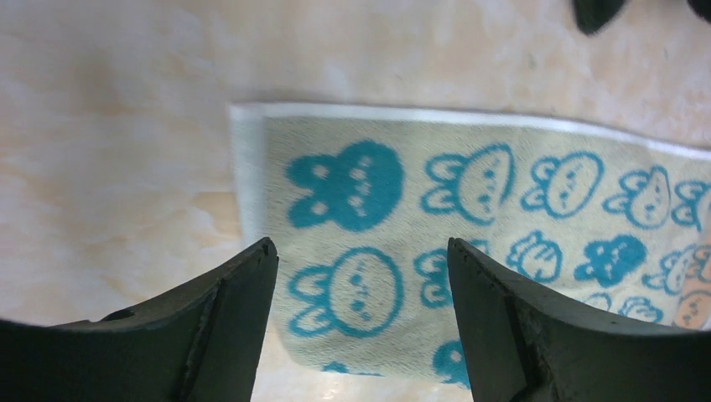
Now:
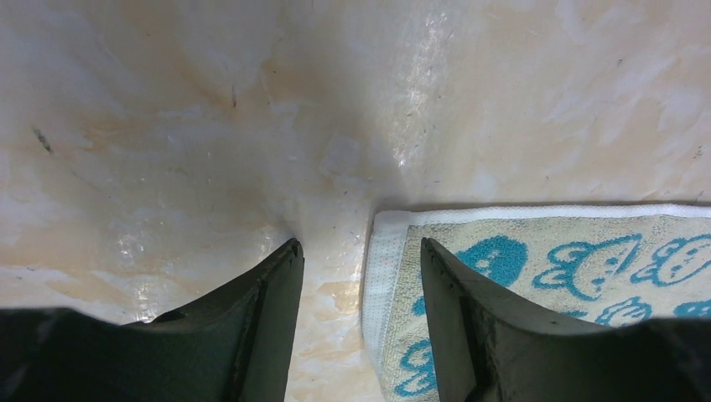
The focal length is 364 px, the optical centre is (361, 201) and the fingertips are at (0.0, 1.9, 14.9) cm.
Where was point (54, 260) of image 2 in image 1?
out of view
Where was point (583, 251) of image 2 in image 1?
[459, 166]
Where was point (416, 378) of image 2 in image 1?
[311, 312]
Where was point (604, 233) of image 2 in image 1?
[472, 143]
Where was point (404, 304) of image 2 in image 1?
[277, 210]
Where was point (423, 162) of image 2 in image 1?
[268, 47]
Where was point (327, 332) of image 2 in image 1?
[208, 263]
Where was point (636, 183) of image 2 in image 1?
[488, 91]
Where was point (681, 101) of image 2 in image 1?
[496, 5]
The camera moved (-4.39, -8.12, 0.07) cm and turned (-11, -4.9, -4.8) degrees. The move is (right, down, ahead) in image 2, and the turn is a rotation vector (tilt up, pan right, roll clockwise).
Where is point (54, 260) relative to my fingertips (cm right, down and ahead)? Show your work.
Match in image 1: out of view, so can't triangulate
Estimated depth: about 13.0 cm
Right of the camera: about -11.2 cm
Down from the camera: about 2.1 cm
Offset = (right, down, depth) - fingertips = (-11.2, 2.1, 13.0) - (0.0, 1.9, 14.9) = (-11.2, 0.2, -1.9) cm
Between the fingers? no
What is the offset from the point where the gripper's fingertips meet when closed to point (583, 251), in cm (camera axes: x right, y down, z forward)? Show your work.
Match in image 1: (459, 166)
Lens distortion: small
Corrected for the turn = (459, 166) rotated by (11, 4.9, 4.8) degrees = (503, 102)
Shift in y = 102 - 251 = -149 px
Pixels from centre = 102 - 201 = -99 px
Depth = (focal length * move down - pixels from centre * move ahead) / shift = (364 * (-8.12) - (-99) * 0.07) / (-149) = (-2955.68 - (-6.93)) / (-149) = -2948.75 / (-149) = 19.8 cm
Right of the camera = (x - centre x) * depth / focal length = (583 - 361) * 19.8 / 364 = 12.1 cm
Down from the camera = (y - centre y) * depth / focal length = (251 - 201) * 19.8 / 364 = 2.7 cm
Offset = (right, down, depth) - fingertips = (12.1, 2.7, 19.8) - (0.0, 1.9, 14.9) = (12.1, 0.8, 4.9) cm
Between the fingers? no
